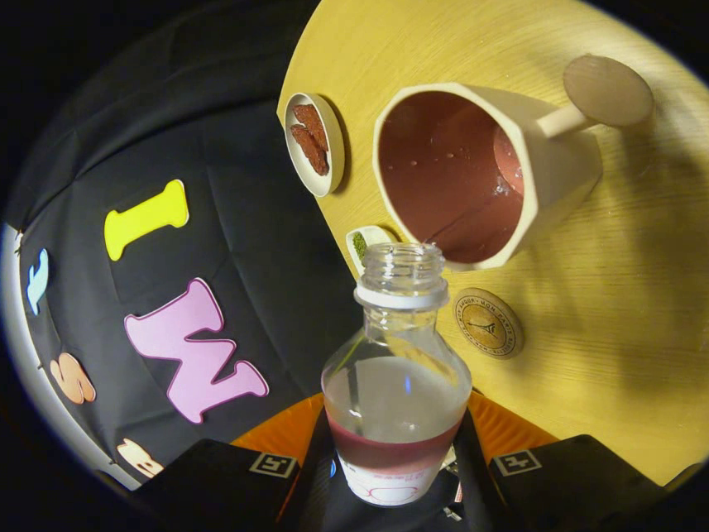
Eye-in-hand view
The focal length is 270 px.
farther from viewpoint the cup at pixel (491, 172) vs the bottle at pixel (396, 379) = the cup
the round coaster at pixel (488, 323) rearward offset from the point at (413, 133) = 5.2 in
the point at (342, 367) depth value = 3.9 in
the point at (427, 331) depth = 3.7 in
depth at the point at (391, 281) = 3.5 in
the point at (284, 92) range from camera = 17.2 in
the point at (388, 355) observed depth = 3.6 in
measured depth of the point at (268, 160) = 27.0 in
